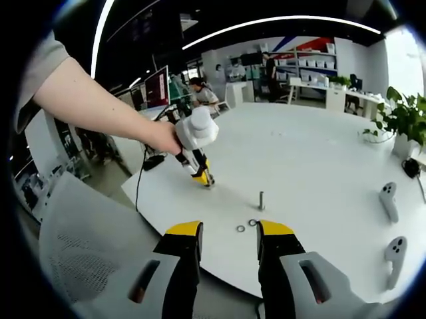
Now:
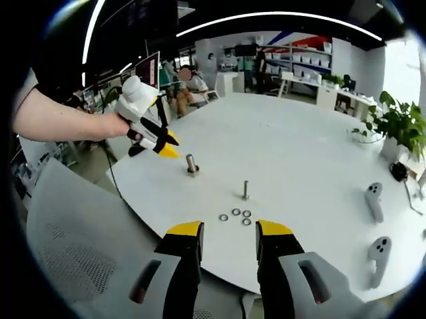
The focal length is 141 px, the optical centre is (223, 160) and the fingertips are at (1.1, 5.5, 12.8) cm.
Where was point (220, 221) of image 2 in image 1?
[237, 232]
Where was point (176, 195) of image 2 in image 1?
[193, 208]
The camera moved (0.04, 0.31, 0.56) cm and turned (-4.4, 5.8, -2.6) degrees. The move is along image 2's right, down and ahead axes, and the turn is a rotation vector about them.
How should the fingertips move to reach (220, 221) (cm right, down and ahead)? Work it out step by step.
In image 1: (237, 232)
Lens distortion: small
Without the rotation = (237, 232) rotated by (4.4, -5.8, 2.6) degrees = (220, 219)
Shift in y = 219 − 221 = -2 px, too small to triangulate
Estimated depth ≈ 27.4 cm
Right of the camera ≈ -0.7 cm
Down from the camera ≈ 12.8 cm
From the fingertips = (right, down, depth) − fingertips = (-0.7, 12.8, 27.4) − (1.1, 5.5, 12.8) = (-1.8, 7.3, 14.6) cm
Would the fingertips close on that exact spot? no
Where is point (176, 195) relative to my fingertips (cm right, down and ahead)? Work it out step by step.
In image 1: (193, 208)
Lens distortion: small
Without the rotation = (193, 208) rotated by (4.4, -5.8, 2.6) degrees = (177, 196)
Shift in x = 177 − 176 = 1 px, too small to triangulate
Estimated depth ≈ 33.5 cm
Right of the camera ≈ -11.9 cm
Down from the camera ≈ 9.0 cm
From the fingertips = (right, down, depth) − fingertips = (-11.9, 9.0, 33.5) − (1.1, 5.5, 12.8) = (-13.0, 3.5, 20.7) cm
Would the fingertips close on that exact spot? no
